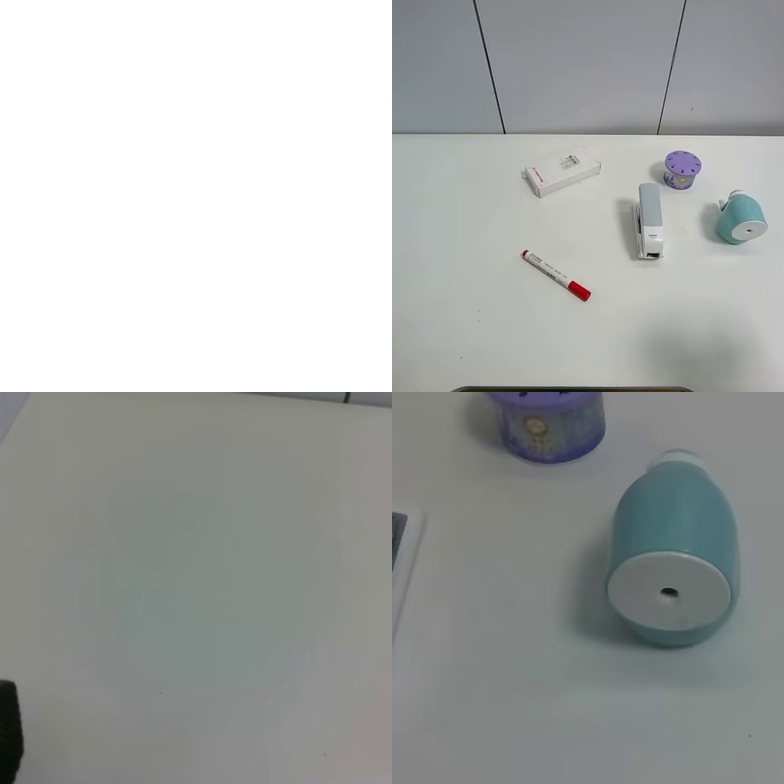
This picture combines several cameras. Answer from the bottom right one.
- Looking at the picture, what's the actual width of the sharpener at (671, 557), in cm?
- 6.3 cm
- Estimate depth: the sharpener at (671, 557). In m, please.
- 0.389 m
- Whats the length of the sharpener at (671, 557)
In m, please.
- 0.101 m
